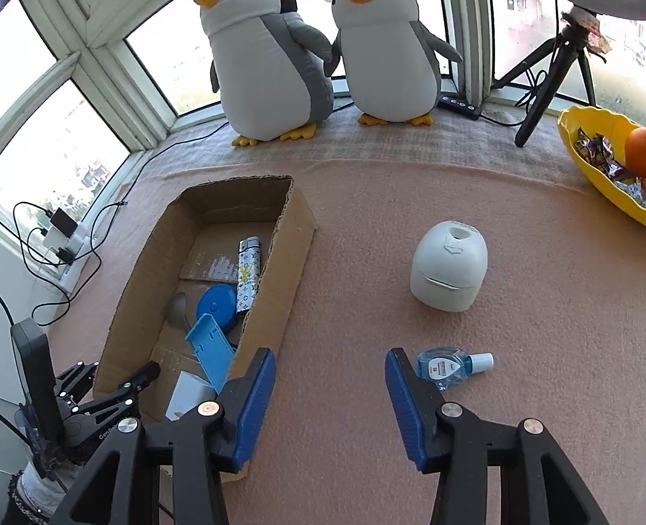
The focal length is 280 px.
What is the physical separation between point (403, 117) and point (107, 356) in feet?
1.473

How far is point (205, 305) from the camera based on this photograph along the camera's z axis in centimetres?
25.9

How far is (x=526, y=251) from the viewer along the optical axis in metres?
0.208

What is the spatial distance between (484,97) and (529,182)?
18.3 cm

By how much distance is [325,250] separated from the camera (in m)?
0.270

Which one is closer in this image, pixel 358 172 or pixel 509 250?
pixel 509 250

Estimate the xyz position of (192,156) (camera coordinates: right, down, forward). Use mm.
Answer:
(-252, -208, 485)

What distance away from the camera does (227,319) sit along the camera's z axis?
9.51 inches

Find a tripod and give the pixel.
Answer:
(554, 68)

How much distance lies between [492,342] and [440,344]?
4.3 centimetres

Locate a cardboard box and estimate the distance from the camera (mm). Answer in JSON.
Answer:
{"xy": [289, 256], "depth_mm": 231}

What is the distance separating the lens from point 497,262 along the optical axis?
213 mm

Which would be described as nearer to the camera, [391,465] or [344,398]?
[391,465]

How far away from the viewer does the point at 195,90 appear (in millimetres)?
528

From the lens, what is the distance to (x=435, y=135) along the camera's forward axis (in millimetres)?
319

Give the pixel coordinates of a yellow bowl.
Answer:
(604, 183)

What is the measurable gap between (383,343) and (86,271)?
571 mm

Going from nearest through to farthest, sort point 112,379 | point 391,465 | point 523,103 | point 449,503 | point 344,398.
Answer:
point 449,503
point 391,465
point 344,398
point 112,379
point 523,103

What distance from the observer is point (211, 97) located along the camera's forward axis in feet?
1.772

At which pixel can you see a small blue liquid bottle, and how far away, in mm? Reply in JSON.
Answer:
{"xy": [450, 367], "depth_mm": 169}

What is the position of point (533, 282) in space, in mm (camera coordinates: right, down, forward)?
(178, 14, 193)
